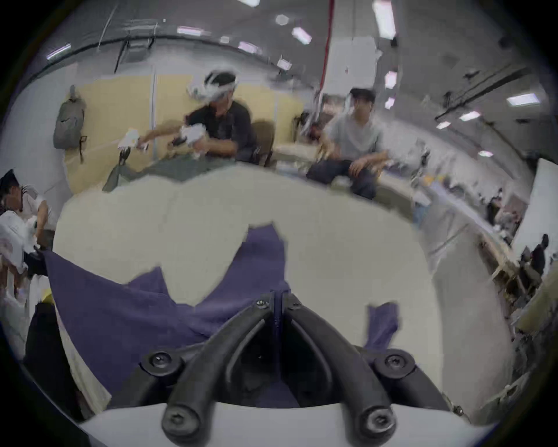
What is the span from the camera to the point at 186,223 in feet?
1.611

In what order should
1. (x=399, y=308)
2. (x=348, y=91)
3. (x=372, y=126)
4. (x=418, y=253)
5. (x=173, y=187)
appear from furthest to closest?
(x=348, y=91) > (x=372, y=126) > (x=173, y=187) > (x=418, y=253) > (x=399, y=308)

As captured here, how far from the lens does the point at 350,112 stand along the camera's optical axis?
3.603 ft

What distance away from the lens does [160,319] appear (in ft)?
0.718

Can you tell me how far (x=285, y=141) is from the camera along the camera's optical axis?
3036mm

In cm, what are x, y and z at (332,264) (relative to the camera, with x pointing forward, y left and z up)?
(42.5, -14.5, -10.8)

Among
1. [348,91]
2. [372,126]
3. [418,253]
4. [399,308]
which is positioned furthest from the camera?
[348,91]

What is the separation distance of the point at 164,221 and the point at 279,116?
9.521 ft

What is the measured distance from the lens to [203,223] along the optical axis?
500 millimetres

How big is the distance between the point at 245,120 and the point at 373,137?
1030 millimetres

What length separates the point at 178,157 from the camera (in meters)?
1.168

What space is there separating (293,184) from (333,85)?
11.928 ft

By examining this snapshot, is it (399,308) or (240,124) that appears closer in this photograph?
(399,308)

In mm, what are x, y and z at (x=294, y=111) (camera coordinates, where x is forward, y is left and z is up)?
(2862, -311, 2286)

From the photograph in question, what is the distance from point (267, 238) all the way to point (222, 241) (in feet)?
0.425

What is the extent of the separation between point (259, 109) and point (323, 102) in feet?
5.552

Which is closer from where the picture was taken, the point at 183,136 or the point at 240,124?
the point at 183,136

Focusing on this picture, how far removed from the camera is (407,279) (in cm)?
38.6

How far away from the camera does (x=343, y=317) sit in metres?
0.297

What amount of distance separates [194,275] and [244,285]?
0.121 meters

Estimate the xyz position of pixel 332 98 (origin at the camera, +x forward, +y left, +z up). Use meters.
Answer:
(2.766, -1.159, 2.702)

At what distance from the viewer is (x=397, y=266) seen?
1.414 ft

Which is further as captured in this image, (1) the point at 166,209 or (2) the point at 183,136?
(2) the point at 183,136
